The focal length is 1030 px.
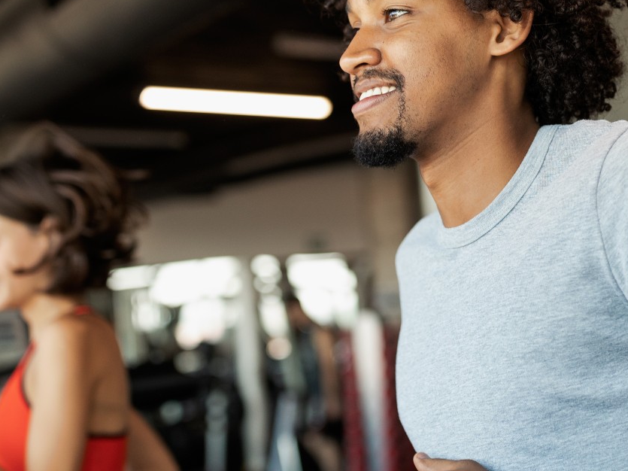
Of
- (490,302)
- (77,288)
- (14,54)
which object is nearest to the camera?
(490,302)

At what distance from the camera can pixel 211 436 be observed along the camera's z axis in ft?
29.9

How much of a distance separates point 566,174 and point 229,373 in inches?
336

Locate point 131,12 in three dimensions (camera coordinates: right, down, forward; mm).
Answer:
(-747, -921, 4366)

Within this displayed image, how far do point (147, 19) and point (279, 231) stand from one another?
9.49 metres

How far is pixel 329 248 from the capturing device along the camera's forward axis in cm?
1387

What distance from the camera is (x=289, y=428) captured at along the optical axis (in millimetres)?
8159

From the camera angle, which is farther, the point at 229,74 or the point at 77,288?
the point at 229,74

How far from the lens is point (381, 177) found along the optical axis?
10964 mm

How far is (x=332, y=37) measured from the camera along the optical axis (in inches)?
296

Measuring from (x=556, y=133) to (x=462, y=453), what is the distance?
32 cm

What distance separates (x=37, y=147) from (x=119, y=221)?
20 centimetres

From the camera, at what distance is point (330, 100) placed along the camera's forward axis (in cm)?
875

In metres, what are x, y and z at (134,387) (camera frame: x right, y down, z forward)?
(-0.47, 0.40, 2.82)

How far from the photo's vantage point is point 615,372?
87 centimetres

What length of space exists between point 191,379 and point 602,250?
232cm

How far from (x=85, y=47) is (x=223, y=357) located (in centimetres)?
578

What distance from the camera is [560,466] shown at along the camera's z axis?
2.97ft

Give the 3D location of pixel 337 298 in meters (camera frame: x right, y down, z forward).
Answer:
(0.31, 0.80, 13.25)

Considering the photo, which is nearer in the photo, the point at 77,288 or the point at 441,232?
the point at 441,232

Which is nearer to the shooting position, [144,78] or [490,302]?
[490,302]

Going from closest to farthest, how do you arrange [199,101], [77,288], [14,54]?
[77,288] → [14,54] → [199,101]

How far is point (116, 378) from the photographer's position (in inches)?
73.8
